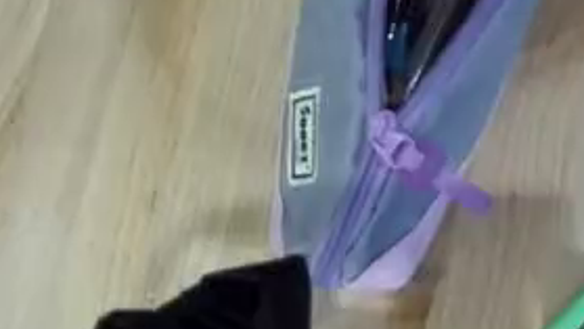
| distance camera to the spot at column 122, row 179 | 388 millimetres |
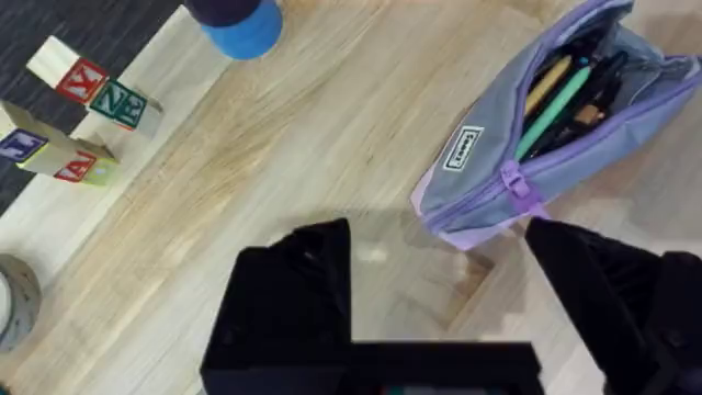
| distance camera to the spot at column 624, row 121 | 268 millimetres |
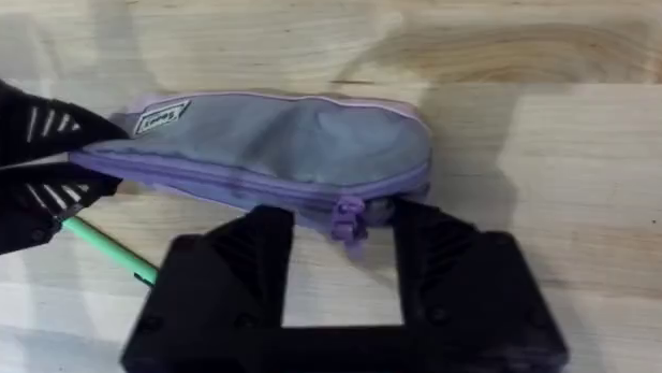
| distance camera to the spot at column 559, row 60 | 239 millimetres |
